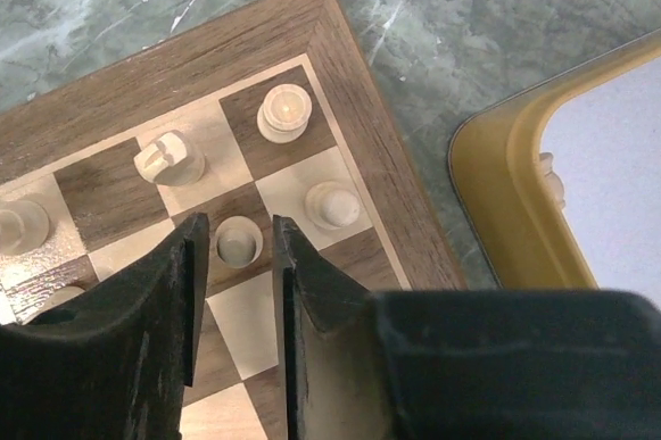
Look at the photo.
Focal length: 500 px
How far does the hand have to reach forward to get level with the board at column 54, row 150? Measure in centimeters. About 2.9 cm
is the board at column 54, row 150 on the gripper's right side No
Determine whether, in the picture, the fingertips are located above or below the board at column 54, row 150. Below
